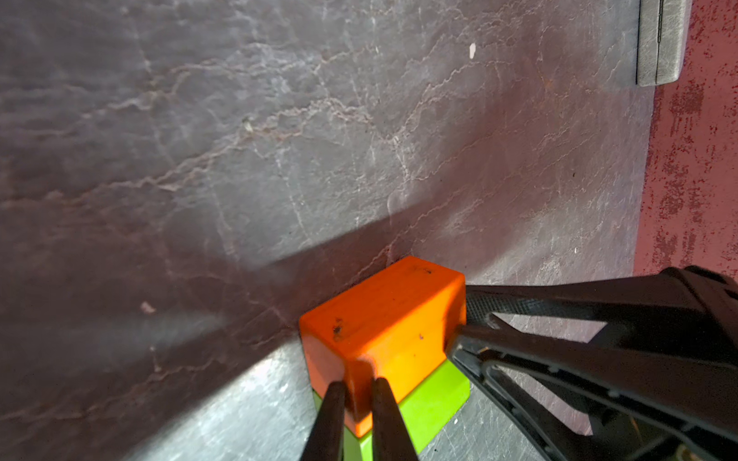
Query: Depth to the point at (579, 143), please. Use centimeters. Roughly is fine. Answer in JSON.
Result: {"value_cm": 27}
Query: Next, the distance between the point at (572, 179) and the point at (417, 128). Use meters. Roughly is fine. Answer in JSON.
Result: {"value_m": 0.21}
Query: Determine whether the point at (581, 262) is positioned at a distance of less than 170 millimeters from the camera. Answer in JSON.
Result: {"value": false}
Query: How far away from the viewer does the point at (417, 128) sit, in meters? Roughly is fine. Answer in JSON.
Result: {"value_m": 0.14}
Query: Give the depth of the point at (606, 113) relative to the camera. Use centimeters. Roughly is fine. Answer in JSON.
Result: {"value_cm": 31}
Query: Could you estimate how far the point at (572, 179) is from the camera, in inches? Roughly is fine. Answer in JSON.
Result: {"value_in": 11}
